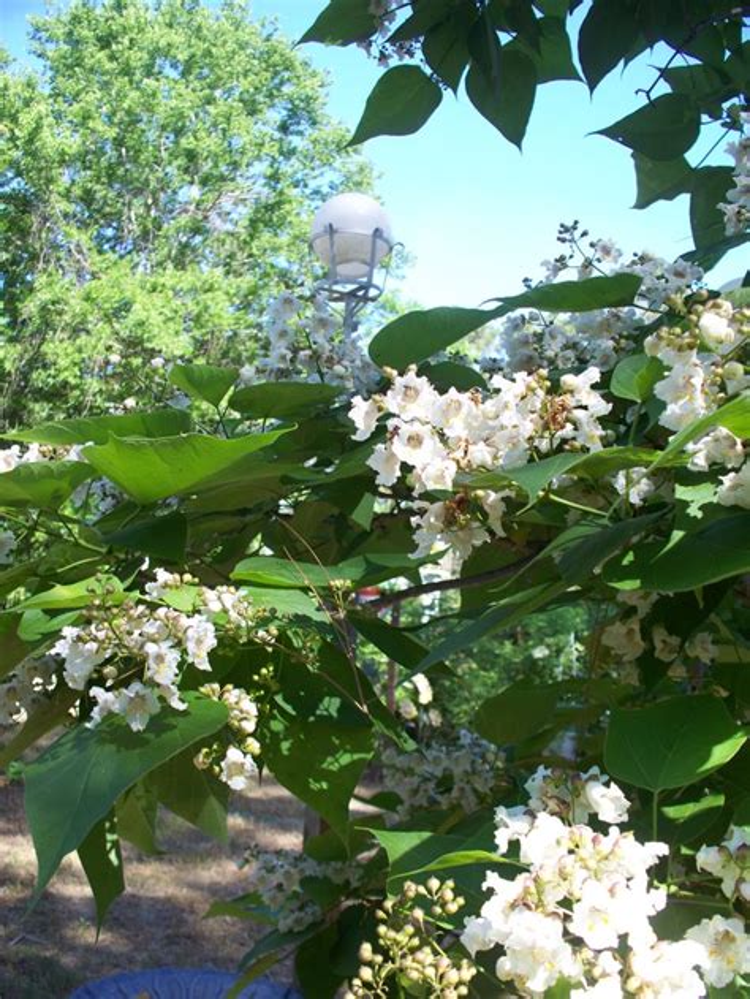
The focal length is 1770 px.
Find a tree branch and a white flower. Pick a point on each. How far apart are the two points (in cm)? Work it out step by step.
Tree branch: pixel (450, 584), depth ≈ 183.3 cm
White flower: pixel (78, 657), depth ≈ 163.5 cm
Offset in the image plane ≈ 35.7 cm
Depth offset = 183.3 − 163.5 = 19.8 cm
Distance = √(offset in the image plane² + depth offset²) = √(35.7² + 19.8²) = 40.8 cm
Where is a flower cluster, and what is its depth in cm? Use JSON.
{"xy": [473, 444], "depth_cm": 163.0}
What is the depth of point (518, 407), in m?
1.650
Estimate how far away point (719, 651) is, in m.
1.974
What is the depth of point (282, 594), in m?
1.692
